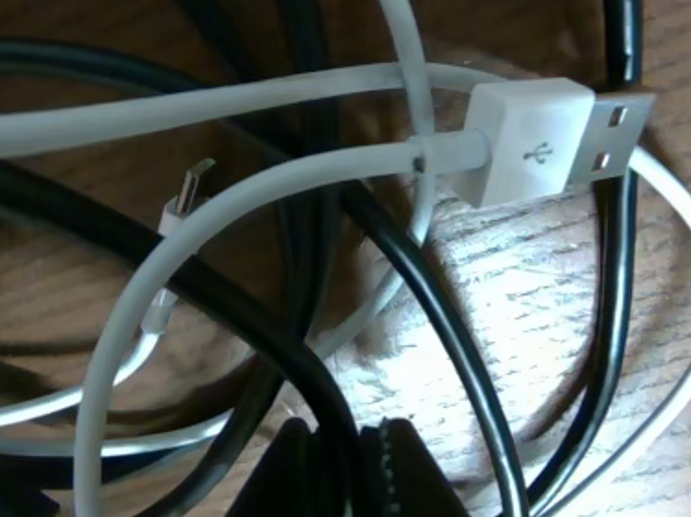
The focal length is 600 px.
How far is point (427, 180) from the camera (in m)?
0.091
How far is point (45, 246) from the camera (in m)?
0.099
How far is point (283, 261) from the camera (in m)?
0.099
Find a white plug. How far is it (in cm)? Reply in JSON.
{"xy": [560, 130], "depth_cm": 6.9}
